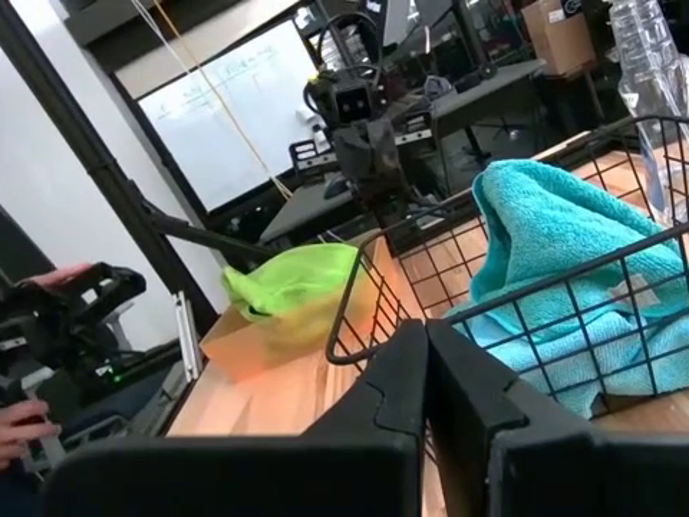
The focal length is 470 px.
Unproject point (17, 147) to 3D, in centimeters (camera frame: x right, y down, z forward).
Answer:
(-189.0, -64.6, 286.2)

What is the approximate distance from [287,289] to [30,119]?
2974mm

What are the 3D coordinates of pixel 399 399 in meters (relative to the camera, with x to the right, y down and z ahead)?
(0.008, 0.021, 0.067)

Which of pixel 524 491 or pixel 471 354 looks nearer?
pixel 524 491

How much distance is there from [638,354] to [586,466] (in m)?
0.272

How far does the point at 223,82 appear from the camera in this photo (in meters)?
3.684

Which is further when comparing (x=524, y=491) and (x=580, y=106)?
(x=580, y=106)

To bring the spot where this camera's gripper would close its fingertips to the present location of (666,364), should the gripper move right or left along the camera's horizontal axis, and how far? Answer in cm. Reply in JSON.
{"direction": "right", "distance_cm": 17.2}

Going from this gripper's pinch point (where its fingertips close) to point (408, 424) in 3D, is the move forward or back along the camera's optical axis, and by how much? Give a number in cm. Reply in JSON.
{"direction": "back", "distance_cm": 4.7}

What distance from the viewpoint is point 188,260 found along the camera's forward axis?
0.834 meters

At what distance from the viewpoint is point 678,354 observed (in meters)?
0.258

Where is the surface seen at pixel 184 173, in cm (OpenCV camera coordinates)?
(-127.5, -68.6, 386.3)

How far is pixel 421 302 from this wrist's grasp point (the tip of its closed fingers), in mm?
462

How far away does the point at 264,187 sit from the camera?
390.4cm

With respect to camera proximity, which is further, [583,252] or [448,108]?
[448,108]

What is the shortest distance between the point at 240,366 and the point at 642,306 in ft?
1.659

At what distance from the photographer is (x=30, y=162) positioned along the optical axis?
288.5 centimetres

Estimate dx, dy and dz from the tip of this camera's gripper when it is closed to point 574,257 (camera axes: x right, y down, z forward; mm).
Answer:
(134, -19, 190)

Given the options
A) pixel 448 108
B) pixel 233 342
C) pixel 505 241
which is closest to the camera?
pixel 505 241

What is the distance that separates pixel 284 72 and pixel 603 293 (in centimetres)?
372.6

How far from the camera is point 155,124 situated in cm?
377.2

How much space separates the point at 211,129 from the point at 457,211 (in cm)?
336.3

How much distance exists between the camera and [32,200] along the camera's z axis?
9.508ft

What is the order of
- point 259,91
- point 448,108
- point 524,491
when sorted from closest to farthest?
point 524,491 → point 448,108 → point 259,91

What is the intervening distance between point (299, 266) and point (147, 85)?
380.9 cm

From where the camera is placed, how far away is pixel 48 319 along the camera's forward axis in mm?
805

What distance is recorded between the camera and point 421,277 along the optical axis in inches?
24.90
